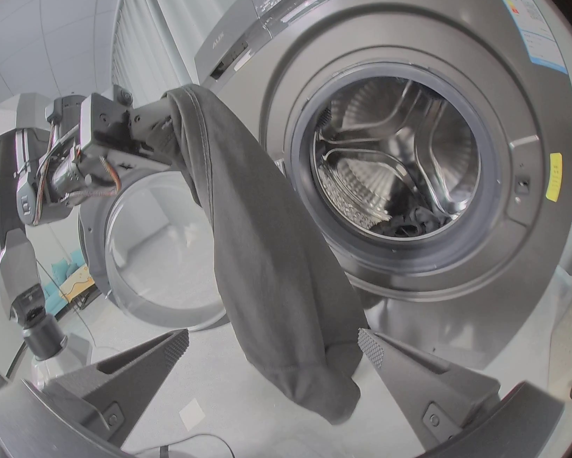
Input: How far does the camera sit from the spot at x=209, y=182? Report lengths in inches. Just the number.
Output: 4.7
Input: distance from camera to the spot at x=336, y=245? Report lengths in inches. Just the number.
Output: 14.5
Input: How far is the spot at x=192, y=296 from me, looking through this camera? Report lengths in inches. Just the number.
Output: 14.1
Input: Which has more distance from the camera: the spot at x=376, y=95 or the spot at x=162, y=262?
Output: spot at x=376, y=95
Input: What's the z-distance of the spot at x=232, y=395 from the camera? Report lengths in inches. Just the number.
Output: 16.5
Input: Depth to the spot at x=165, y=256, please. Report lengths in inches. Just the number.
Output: 12.4
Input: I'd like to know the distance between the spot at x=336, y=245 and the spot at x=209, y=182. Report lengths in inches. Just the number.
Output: 11.9
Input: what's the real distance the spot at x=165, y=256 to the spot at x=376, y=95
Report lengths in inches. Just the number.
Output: 24.9
